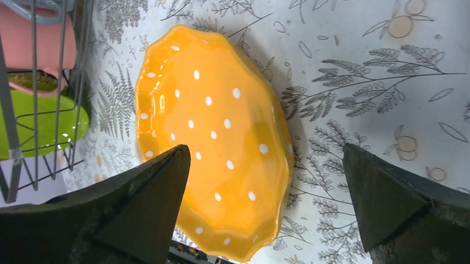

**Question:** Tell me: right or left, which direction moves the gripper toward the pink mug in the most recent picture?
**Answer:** left

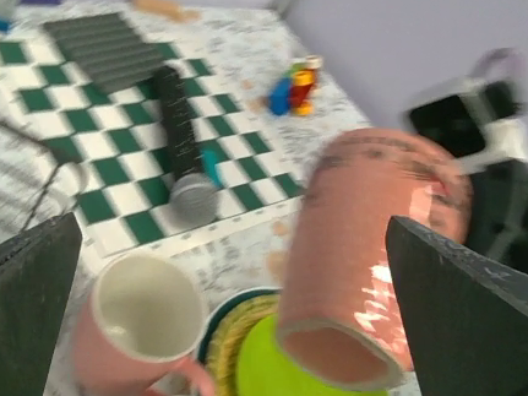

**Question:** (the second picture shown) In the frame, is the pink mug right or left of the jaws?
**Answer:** left

